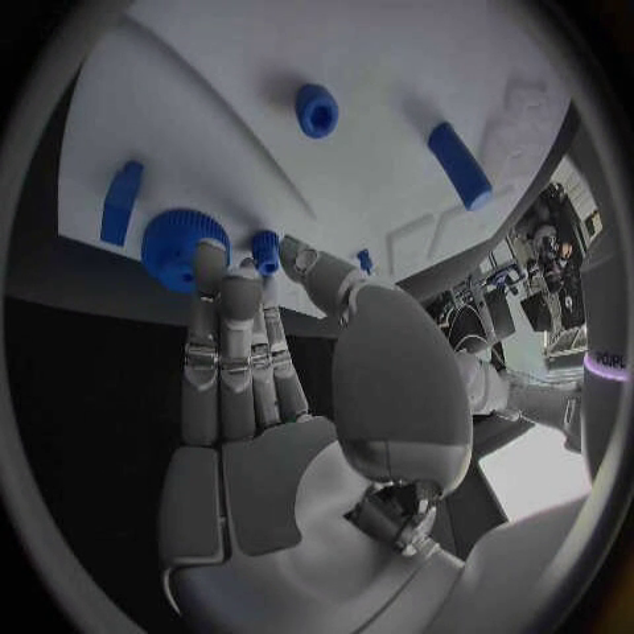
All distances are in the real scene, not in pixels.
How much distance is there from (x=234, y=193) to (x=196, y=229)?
27mm

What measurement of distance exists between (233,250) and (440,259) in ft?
1.046

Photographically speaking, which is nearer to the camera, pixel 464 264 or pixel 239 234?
pixel 239 234

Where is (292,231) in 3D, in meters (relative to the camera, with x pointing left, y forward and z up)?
(0.014, 0.128, 0.051)

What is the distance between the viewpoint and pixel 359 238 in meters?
0.158

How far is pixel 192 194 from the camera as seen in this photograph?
74 mm

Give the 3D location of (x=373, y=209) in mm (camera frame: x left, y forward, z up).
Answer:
(-48, 124, 67)

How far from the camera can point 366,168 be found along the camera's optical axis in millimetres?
82

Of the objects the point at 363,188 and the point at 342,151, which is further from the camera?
the point at 363,188

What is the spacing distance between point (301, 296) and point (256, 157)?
0.174 m

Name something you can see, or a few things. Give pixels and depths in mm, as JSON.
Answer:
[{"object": "blue gear", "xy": [184, 246], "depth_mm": 84}]

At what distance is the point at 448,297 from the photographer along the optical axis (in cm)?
111.7

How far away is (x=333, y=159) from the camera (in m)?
0.073

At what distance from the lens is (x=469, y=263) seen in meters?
0.342

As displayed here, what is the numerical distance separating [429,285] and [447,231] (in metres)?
0.306

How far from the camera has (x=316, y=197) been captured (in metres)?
0.091

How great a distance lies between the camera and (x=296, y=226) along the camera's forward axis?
12.4cm

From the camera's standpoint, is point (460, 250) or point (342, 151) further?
point (460, 250)
